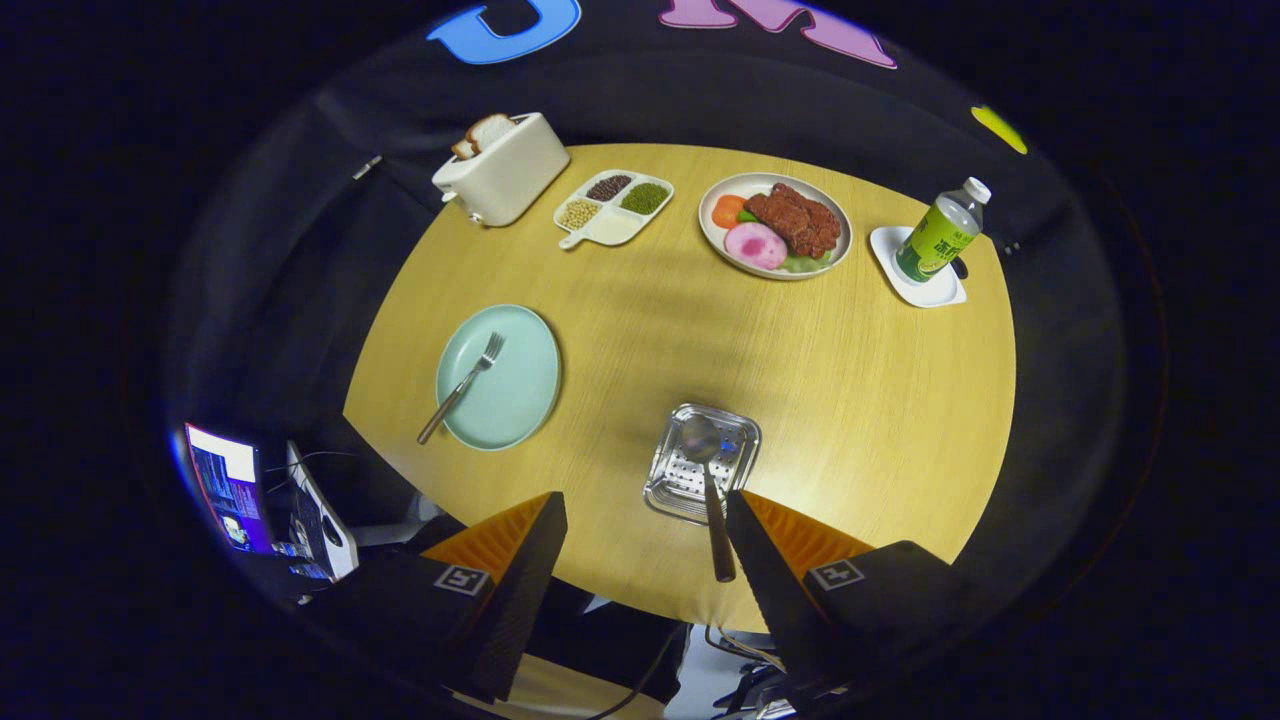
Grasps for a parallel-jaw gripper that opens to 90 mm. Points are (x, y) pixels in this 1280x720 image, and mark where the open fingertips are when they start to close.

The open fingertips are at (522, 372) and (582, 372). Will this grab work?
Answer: Yes

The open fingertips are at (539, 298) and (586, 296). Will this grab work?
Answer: No

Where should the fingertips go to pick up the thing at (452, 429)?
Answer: [[527, 373], [576, 373]]

